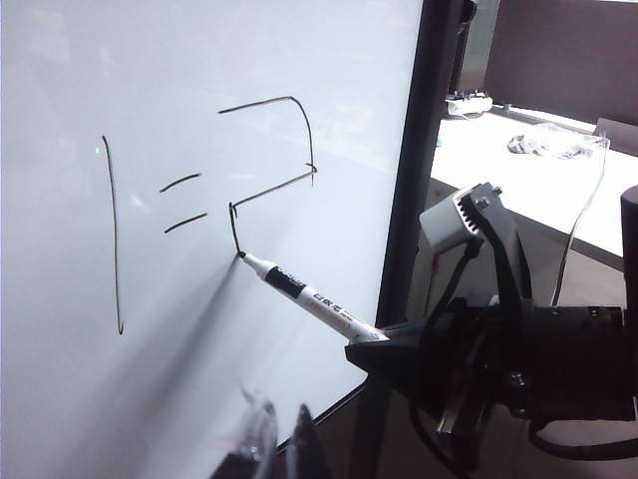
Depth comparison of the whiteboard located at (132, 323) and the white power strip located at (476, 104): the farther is the white power strip.
